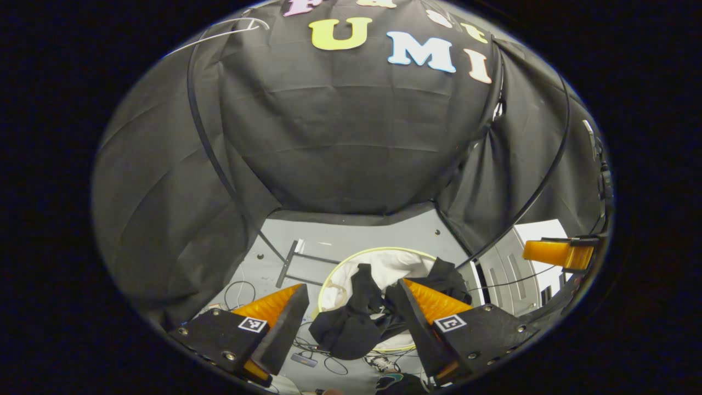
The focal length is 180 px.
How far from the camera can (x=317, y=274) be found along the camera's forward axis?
2.842ft

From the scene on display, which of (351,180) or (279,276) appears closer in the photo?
(279,276)

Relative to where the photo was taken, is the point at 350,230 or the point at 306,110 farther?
the point at 350,230

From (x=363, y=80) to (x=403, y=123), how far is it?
0.32 m

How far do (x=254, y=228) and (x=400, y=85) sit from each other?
98.0 cm

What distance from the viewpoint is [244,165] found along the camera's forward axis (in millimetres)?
902

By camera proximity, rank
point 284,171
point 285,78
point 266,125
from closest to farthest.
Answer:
point 285,78
point 266,125
point 284,171

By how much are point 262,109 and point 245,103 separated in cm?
11.3

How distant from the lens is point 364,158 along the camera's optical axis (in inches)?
36.49

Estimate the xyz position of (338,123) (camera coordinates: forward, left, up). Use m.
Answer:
(0.802, 0.059, 0.436)

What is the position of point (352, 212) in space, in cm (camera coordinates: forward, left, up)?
(121.2, -1.4, -9.4)

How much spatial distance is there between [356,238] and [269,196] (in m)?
0.67

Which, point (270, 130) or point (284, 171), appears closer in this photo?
point (270, 130)

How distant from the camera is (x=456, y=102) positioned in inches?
26.64

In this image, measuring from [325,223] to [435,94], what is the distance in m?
1.10

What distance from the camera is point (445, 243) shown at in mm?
1017

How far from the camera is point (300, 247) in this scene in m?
1.00

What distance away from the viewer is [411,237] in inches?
42.04

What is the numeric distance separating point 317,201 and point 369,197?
13.55 inches

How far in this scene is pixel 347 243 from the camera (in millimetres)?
1030

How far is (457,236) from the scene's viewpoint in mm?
1054

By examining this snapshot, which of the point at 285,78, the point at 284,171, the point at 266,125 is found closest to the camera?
the point at 285,78

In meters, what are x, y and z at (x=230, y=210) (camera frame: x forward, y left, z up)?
(0.830, 0.688, -0.066)
